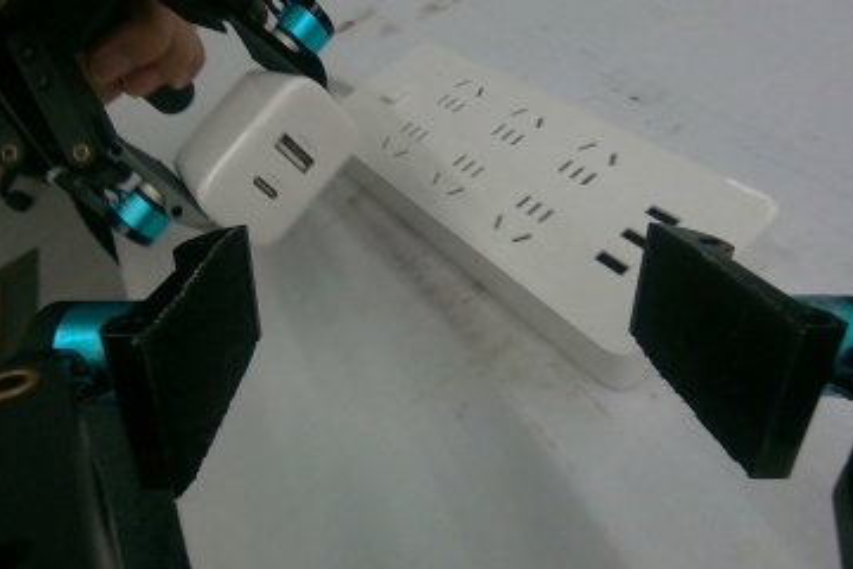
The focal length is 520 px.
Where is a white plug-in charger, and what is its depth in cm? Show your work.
Location: (264, 155)
Endpoints: (210, 218), (320, 87)
Size in the image = sqrt((320 - 210)**2 + (218 - 87)**2) = 171 px
Physical size ~ 5.2 cm
Depth = focal length * physical size / size in the image = 520 * 5.2 / 171 = 15.8 cm
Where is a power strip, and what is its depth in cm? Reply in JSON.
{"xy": [529, 186], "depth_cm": 22.0}
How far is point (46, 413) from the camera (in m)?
0.06
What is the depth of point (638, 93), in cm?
27.3
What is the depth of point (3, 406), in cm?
6.2
